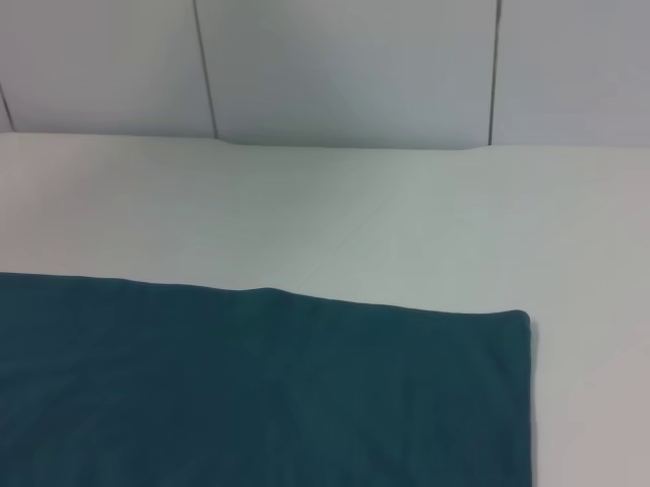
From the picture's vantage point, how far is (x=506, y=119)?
0.787m

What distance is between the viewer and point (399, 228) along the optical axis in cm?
62.0

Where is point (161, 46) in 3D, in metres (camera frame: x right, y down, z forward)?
(-0.235, -0.279, 0.864)

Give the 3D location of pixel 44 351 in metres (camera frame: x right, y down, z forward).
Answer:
(-0.220, 0.081, 0.477)

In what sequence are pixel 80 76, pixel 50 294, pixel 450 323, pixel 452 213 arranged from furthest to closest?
1. pixel 80 76
2. pixel 452 213
3. pixel 50 294
4. pixel 450 323

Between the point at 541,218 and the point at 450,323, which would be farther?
the point at 541,218

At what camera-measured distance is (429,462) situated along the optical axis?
0.357 meters

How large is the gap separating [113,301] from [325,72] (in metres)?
0.432

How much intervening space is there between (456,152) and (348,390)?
469mm

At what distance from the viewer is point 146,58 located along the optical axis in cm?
88.1

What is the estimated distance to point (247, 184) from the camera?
0.753 meters

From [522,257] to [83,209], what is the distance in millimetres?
491

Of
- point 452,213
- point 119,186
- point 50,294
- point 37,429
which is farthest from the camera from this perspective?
point 119,186

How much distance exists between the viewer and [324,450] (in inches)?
14.50

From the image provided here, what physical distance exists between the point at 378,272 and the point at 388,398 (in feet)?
0.533

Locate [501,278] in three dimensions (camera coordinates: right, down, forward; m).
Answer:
(0.145, 0.028, 0.527)

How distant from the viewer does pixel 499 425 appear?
0.379 meters

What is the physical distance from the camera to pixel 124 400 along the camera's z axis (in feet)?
1.384

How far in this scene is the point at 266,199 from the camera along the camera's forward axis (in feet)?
2.331

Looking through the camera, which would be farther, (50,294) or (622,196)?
(622,196)

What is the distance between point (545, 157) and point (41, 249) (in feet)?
1.934

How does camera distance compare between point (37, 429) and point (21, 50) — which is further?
point (21, 50)

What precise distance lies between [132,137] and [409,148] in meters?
0.430
